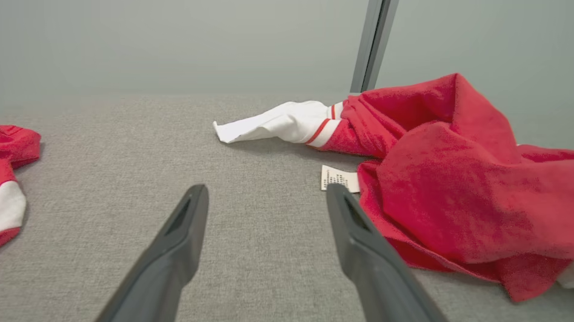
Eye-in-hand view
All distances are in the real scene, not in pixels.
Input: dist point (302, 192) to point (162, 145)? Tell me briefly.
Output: They're about 14.5 centimeters apart.
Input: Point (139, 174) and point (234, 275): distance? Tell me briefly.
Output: Roughly 12.8 centimeters in a straight line.
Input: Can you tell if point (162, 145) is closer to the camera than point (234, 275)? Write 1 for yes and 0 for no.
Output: 0
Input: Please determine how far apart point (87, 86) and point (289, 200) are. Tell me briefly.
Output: About 63.7 centimeters.
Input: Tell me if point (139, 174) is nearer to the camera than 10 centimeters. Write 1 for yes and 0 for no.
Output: 0
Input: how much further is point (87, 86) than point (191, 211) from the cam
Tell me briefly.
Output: by 55.3 centimeters
